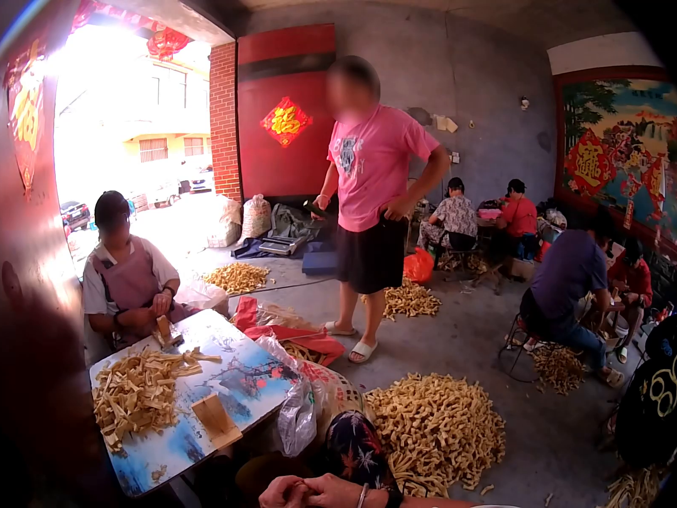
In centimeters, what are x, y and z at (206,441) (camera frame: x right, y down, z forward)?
(-29.8, 41.8, 42.0)

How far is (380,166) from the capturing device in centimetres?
94.4

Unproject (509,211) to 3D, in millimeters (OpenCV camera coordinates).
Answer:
(1546, -414, 1980)

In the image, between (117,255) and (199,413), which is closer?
(199,413)

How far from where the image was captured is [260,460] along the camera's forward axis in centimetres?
60.7

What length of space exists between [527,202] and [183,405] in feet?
8.62

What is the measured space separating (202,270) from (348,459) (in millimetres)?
2191

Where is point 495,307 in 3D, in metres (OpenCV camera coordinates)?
(1.181, 0.376, 1.671)

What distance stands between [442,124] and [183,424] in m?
3.26

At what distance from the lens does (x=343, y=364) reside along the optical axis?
4.160 feet

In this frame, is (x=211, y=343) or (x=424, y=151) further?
(x=424, y=151)

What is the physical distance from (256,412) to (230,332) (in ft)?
1.18

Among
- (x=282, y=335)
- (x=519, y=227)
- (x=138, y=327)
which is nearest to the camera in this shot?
(x=138, y=327)

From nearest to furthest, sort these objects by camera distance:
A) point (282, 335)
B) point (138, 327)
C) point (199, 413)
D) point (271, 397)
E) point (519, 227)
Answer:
point (199, 413), point (271, 397), point (138, 327), point (282, 335), point (519, 227)

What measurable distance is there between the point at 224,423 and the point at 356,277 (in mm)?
799

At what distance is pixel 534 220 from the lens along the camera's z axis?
1.89 m

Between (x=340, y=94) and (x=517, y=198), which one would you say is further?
(x=517, y=198)

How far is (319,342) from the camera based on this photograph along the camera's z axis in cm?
124.3

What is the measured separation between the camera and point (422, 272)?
1.97m

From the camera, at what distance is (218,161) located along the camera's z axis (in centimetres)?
278.4

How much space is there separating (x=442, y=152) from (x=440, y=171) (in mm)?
89

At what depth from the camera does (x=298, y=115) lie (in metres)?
2.59

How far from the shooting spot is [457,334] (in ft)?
4.82
